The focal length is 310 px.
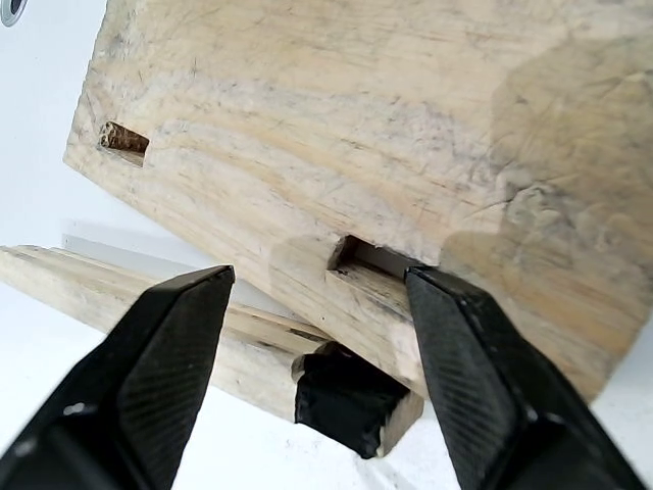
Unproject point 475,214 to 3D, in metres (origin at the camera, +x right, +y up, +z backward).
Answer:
(0.041, 0.013, -0.086)

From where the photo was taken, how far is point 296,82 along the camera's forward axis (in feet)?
0.360

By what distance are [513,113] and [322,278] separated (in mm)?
72

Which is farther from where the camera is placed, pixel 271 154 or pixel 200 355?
pixel 271 154

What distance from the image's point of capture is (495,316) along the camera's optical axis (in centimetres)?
6.5

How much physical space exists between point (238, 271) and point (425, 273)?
0.074 metres

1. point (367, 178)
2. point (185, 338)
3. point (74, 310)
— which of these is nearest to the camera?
point (185, 338)

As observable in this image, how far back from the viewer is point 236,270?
12.4 cm

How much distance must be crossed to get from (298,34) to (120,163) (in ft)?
0.357

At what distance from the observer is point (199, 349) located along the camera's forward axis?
3.12 inches

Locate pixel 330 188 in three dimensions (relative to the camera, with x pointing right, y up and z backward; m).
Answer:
(0.001, 0.025, -0.104)

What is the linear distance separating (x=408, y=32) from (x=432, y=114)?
2.6cm

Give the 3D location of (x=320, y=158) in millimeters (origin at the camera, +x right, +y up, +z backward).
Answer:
(-2, 35, -105)

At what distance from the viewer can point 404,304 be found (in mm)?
95

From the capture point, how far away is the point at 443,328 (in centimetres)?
7.3

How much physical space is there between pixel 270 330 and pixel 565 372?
0.092 m

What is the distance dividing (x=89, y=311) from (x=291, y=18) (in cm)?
15.7

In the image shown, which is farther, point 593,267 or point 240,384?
point 240,384

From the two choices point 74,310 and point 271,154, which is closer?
point 271,154

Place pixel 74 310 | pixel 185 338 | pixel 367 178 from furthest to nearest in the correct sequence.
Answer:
pixel 74 310, pixel 367 178, pixel 185 338

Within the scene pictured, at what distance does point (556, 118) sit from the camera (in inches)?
3.08

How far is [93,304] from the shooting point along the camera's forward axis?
0.149 metres

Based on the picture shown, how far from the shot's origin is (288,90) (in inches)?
4.38
